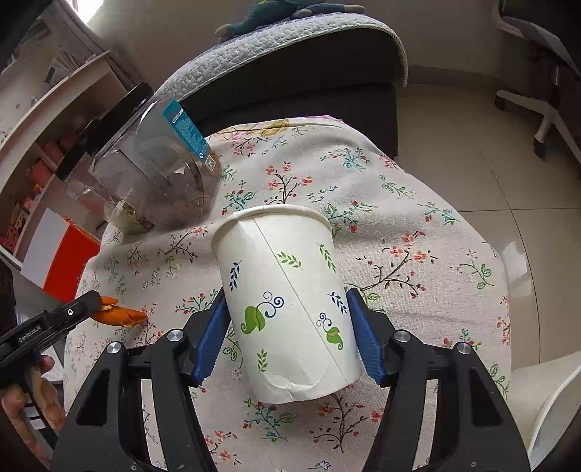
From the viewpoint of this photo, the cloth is 15.8 centimeters away.
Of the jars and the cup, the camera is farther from the jars.
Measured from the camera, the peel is 16.1 centimeters away.
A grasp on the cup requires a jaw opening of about 5.2 centimeters.
